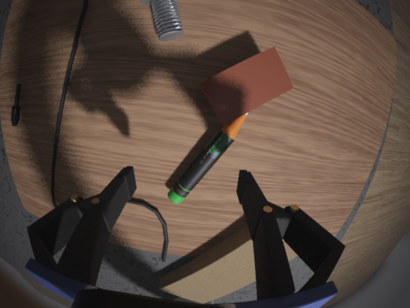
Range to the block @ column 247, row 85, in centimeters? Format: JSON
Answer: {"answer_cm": 11.1}
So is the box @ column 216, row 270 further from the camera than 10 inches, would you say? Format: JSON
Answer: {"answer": false}
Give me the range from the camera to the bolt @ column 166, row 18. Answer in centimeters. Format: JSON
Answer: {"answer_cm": 9.6}
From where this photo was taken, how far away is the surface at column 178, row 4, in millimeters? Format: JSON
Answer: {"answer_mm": 111}
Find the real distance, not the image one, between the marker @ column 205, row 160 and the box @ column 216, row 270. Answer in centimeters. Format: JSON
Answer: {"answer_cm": 15.6}
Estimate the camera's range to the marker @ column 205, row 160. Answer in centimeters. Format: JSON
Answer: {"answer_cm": 14.8}
